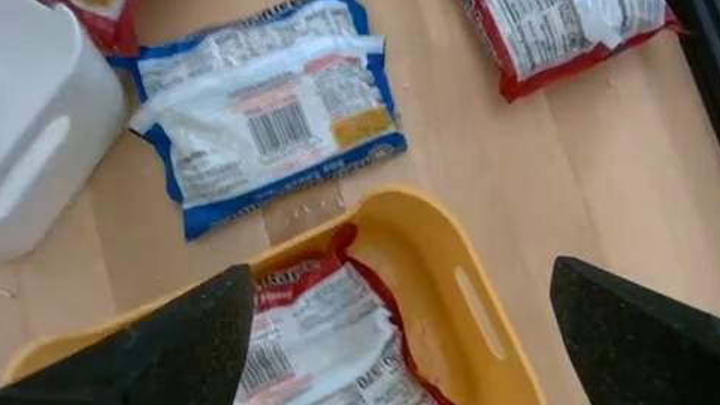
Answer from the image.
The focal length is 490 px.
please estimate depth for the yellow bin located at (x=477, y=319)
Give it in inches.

I'd say 9.1 inches.

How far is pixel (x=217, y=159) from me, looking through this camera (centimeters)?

Its depth is about 25.3 centimeters.

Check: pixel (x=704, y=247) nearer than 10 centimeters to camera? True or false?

false

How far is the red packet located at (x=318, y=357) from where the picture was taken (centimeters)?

Maybe 22.9 centimeters.

